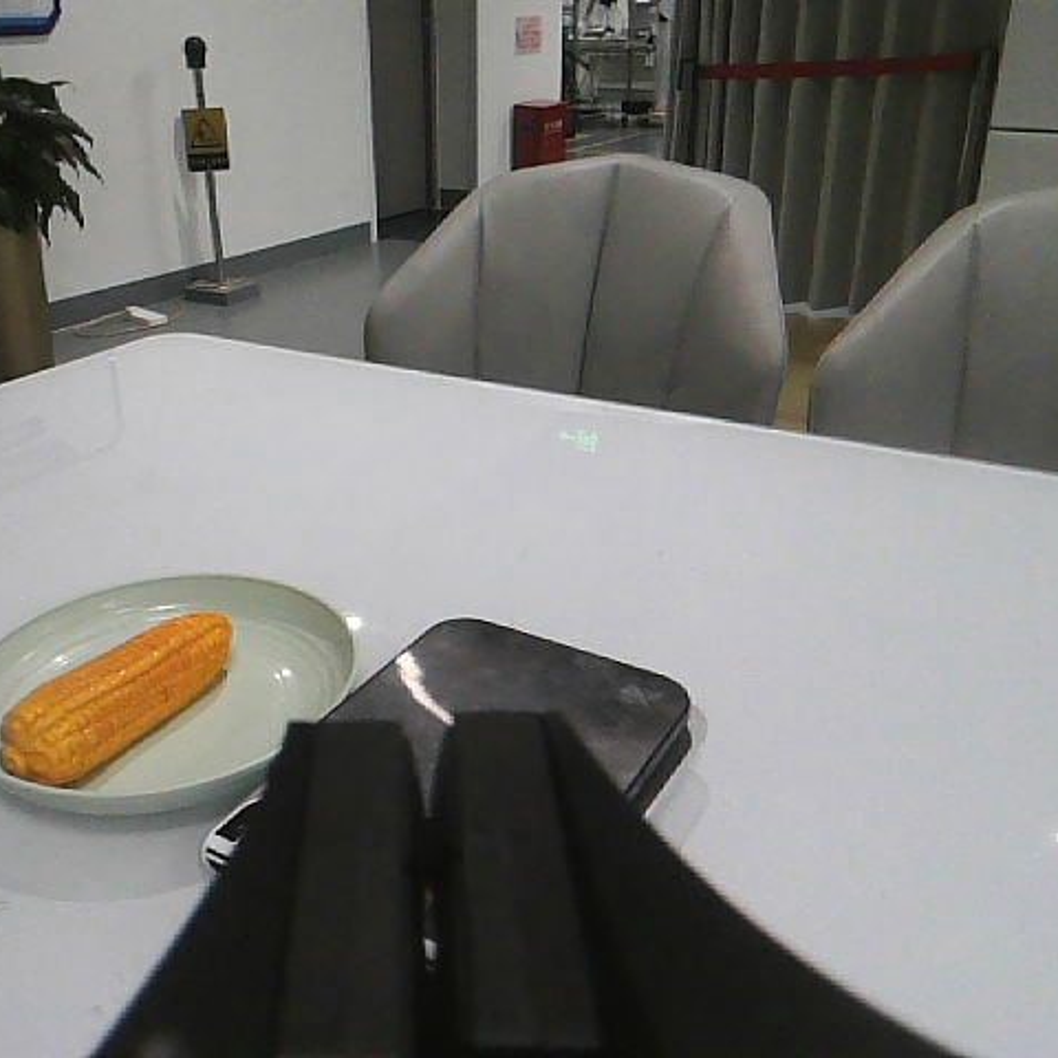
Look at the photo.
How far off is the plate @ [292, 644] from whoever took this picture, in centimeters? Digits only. 59
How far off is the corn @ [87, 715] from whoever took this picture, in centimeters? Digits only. 49
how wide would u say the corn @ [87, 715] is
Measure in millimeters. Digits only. 43
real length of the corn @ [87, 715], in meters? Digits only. 0.13
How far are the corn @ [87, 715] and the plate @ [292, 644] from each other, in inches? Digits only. 5
